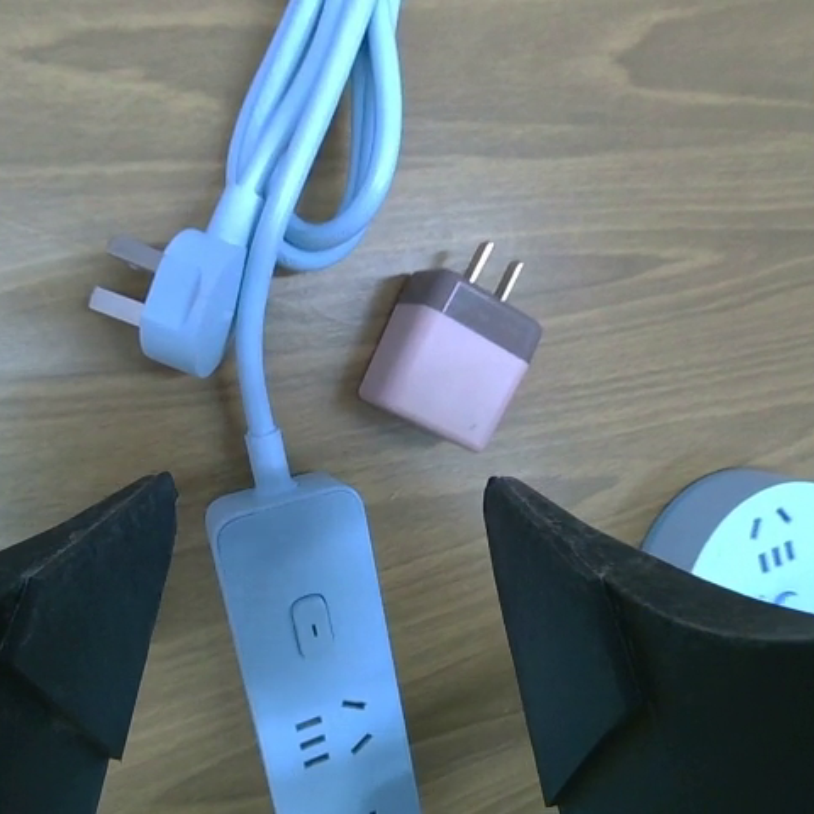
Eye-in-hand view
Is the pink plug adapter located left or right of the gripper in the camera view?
Right

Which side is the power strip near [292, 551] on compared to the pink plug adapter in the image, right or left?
Left

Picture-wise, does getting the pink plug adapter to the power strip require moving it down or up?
Down

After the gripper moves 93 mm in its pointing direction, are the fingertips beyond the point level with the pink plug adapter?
Yes

